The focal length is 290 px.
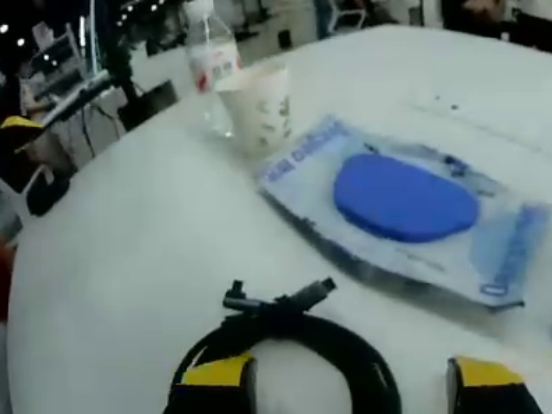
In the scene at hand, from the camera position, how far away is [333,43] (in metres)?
0.667

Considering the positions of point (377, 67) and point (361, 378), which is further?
point (377, 67)

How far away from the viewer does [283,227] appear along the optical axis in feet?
0.687

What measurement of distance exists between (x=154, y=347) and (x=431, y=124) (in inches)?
12.24

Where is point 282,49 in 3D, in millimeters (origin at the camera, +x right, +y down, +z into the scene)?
(-29, -2390, 4071)

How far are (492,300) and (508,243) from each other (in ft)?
0.152

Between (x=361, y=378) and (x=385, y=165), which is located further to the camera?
(x=385, y=165)

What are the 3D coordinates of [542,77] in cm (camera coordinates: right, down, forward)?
(44.2, -25.2, 32.3)

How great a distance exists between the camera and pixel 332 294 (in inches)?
6.21

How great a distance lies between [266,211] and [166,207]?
0.115 meters

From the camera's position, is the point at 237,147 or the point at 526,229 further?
the point at 237,147

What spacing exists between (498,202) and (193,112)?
0.477 metres

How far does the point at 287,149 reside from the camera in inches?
9.88

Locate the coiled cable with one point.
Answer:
(301, 413)

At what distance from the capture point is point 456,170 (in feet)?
0.641

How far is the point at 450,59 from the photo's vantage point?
1.402ft

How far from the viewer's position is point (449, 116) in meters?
0.269

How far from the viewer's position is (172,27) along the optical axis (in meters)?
3.639
